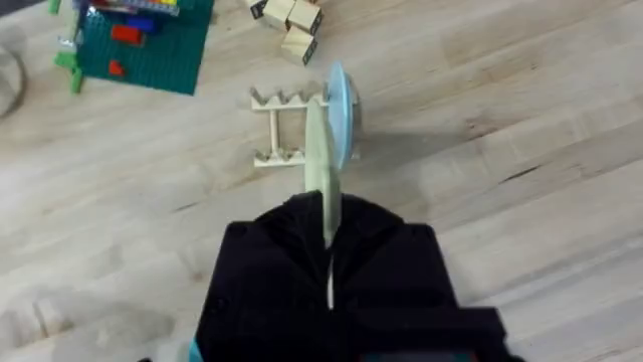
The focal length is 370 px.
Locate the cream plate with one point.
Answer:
[319,166]

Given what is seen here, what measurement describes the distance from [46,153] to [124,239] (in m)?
0.150

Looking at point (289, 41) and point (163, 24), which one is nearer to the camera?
point (289, 41)

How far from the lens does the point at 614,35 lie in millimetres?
447

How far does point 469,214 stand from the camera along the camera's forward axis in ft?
1.439

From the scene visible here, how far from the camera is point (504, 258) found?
43.4 centimetres

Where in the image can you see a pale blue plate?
[341,105]

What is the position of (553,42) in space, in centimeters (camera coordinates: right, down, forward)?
(27.8, -16.3, 44.9)

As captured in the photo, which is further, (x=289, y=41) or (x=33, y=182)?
(x=33, y=182)

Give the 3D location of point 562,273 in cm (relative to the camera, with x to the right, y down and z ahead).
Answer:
(27.7, 11.4, 43.0)

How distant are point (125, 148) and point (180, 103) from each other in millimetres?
89

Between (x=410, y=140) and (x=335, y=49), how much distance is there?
0.147 metres

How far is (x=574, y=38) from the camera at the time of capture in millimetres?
448

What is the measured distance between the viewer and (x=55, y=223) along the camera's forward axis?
456 mm

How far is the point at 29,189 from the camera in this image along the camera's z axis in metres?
0.461

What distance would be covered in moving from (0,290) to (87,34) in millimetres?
336

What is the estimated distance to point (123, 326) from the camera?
17.50 inches

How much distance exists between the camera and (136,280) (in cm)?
44.8
